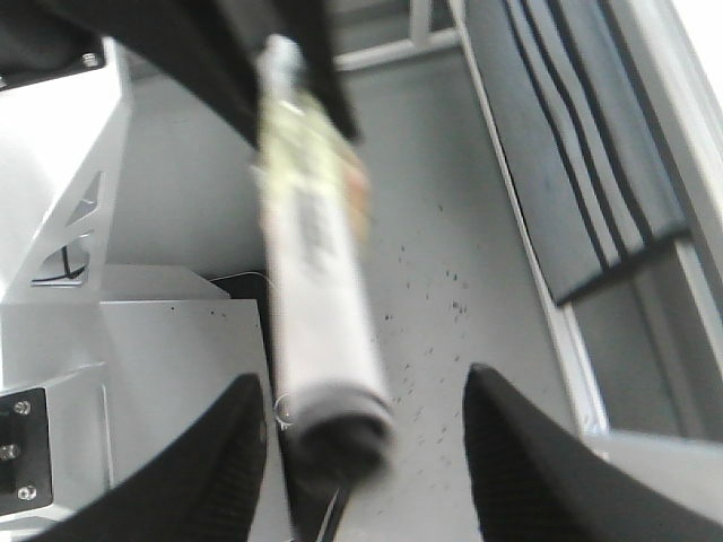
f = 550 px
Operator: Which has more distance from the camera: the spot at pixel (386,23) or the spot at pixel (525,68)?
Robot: the spot at pixel (386,23)
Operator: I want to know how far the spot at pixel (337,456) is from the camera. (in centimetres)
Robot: approx. 8.2 centimeters
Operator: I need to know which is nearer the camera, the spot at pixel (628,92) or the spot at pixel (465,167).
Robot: the spot at pixel (628,92)
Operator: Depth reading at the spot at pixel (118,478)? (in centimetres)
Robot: approx. 52.0 centimeters
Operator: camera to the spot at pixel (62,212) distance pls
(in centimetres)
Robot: approx. 44.1 centimeters
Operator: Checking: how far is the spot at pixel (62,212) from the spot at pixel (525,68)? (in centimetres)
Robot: approx. 43.0 centimeters
